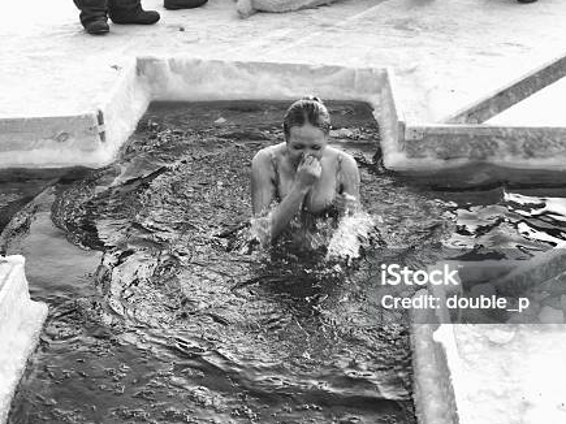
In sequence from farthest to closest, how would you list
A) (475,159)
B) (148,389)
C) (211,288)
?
(475,159)
(211,288)
(148,389)

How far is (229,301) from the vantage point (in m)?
4.47

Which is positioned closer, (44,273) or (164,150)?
(44,273)

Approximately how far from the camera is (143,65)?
727 centimetres

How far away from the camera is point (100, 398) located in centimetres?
378

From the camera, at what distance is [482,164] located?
596 cm

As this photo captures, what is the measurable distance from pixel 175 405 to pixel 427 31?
5.66 m

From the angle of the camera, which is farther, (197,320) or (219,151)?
(219,151)

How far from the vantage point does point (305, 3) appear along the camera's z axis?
359 inches

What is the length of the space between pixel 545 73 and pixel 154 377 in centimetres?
351

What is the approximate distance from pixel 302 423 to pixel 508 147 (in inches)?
122

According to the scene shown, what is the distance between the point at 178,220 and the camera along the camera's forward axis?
532 centimetres

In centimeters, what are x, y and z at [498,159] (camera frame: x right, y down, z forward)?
(157, -38, 596)

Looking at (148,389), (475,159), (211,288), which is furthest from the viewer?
(475,159)

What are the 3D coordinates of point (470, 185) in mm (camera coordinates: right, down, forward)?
(1310, -187, 5750)

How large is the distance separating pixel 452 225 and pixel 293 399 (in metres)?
1.95

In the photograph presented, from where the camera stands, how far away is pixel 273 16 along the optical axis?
29.5 ft

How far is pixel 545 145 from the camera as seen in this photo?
19.4ft

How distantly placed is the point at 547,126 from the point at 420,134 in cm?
90

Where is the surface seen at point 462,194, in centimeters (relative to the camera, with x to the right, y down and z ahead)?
(123, -12, 563)

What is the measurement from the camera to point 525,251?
495 cm

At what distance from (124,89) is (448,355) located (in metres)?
4.12
